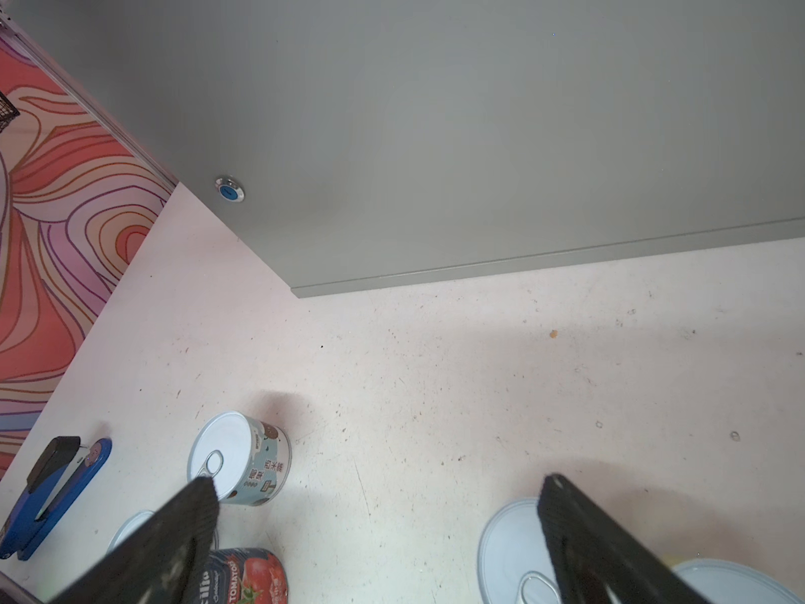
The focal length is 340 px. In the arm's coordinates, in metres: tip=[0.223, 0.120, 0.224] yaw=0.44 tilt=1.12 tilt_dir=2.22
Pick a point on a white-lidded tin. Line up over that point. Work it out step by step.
White-lidded tin: at (241, 451)
Spot straight below the gripper: (485, 528)
Offset right in the picture ≈ -0.197 m
Offset up in the picture ≈ 0.058 m
Picture right, in the arm's axes = (cos(yaw), sin(yaw)) = (cos(0.44), sin(0.44)) = (0.905, 0.426)
Picture up, in the arm's axes = (-sin(yaw), cos(yaw)) = (-0.426, 0.905)
Move = offset right × picture right + offset up × picture up = -0.197 × (0.905, 0.426) + 0.058 × (-0.426, 0.905) = (-0.203, -0.031) m
Goal = tip + move = (0.223, 0.120) + (-0.203, -0.031) = (0.020, 0.089) m
Distance to move = √((-0.203)² + (-0.031)²) = 0.205 m
Lined up before moving (within 0.02 m)? 0.205 ≥ 0.02, so no
